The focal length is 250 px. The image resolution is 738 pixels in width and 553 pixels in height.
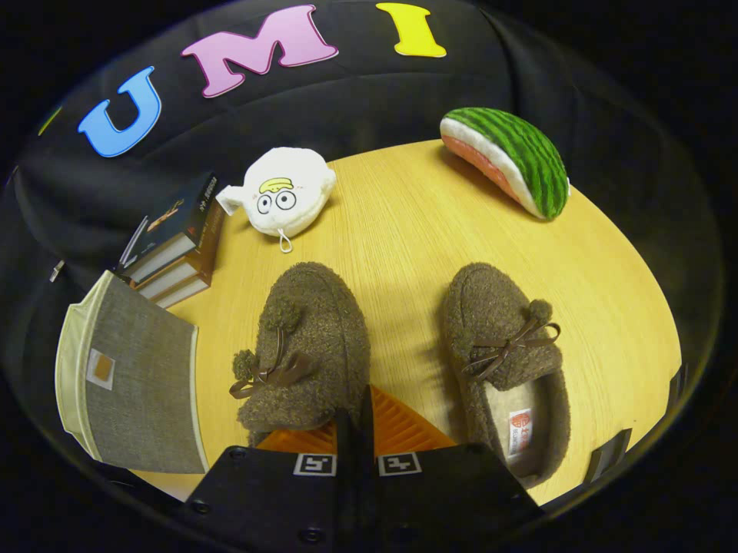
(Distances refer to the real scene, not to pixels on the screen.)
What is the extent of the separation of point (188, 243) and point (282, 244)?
0.483 ft

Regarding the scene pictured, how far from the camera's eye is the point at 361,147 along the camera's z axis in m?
0.630

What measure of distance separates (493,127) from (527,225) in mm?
167

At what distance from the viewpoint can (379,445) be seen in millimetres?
78

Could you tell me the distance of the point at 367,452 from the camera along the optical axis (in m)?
0.072

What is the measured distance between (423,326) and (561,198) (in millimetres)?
279

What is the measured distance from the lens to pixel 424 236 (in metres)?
0.317

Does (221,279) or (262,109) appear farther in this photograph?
(262,109)

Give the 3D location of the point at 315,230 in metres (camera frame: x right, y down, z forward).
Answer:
(-0.082, -0.083, 0.377)

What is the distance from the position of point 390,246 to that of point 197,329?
1.018 feet

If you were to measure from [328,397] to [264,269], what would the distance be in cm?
28.8

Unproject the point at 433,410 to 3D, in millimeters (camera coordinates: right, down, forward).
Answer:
(58, 133, 185)

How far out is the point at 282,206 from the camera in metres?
0.327

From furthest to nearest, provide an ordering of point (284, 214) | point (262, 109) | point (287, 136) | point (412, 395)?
point (287, 136) > point (262, 109) > point (284, 214) > point (412, 395)

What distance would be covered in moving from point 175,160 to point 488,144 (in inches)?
29.15

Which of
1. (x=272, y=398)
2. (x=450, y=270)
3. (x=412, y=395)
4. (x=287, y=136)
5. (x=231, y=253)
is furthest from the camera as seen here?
(x=287, y=136)

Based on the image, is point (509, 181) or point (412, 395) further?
point (509, 181)

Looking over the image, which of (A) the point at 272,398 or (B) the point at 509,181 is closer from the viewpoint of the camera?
(A) the point at 272,398

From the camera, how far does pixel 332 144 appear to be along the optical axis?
23.69 inches

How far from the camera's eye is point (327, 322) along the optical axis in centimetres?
14.3

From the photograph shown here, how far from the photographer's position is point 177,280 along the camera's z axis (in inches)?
12.82

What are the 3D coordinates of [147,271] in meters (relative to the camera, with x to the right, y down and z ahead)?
(-0.349, -0.014, 0.284)

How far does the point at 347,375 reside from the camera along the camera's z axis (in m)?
0.122
